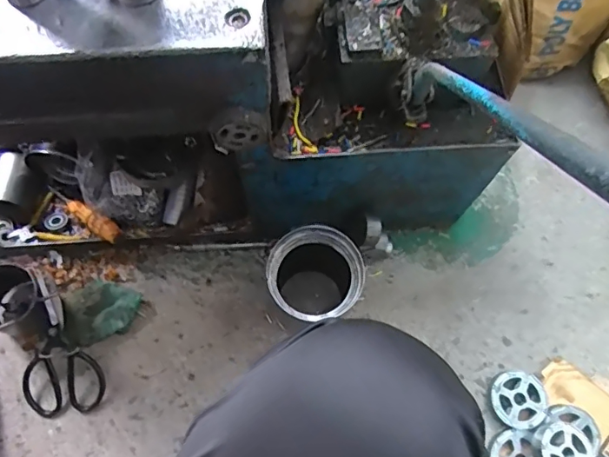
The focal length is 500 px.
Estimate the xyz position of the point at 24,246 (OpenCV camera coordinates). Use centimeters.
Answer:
(-43.1, 2.7, 77.1)

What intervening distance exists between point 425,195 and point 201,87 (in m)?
0.366

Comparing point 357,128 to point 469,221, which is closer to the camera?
point 357,128

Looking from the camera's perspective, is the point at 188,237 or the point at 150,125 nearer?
the point at 150,125

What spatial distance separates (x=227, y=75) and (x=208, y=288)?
0.435m

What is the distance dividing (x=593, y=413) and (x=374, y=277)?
36.4 centimetres

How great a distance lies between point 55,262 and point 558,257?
797 millimetres

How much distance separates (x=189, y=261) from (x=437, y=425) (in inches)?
23.63

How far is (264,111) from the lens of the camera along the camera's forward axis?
476mm

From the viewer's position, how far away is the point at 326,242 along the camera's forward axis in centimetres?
64.1

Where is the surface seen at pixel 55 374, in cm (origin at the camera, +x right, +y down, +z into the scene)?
(-35.6, 20.8, 71.5)

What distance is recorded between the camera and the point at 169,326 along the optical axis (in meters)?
0.760

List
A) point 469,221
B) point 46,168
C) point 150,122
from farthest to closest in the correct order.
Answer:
point 469,221 > point 46,168 > point 150,122

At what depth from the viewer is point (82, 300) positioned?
741mm

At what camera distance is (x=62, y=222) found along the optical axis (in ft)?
2.618

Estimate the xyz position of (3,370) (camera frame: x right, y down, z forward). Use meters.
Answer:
(-0.440, 0.207, 0.730)

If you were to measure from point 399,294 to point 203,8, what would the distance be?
522 mm

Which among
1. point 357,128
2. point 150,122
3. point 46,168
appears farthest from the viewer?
point 46,168

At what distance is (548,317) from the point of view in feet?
2.557

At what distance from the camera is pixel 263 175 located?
0.600 meters

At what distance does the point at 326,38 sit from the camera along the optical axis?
0.614 m

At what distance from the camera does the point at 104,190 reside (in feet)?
2.389
